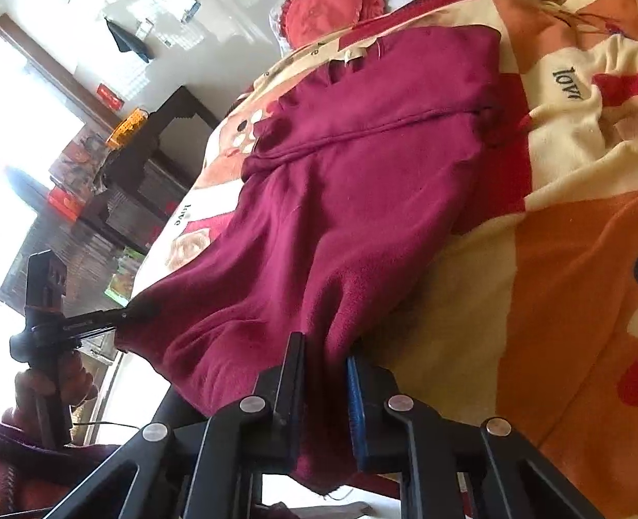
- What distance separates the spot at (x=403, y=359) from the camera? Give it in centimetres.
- about 17.0 centimetres
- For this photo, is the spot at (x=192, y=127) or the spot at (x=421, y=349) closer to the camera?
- the spot at (x=421, y=349)
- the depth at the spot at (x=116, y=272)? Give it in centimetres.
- about 193.3 centimetres
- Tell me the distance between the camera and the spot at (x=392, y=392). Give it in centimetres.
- about 8.8 centimetres
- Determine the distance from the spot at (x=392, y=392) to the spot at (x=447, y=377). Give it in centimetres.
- about 8.5 centimetres
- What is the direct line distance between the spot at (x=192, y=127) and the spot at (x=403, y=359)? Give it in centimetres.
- about 232.4 centimetres
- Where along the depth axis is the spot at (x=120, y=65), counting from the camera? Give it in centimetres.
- about 163.1 centimetres
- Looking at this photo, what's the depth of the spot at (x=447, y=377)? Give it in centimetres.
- about 15.4 centimetres
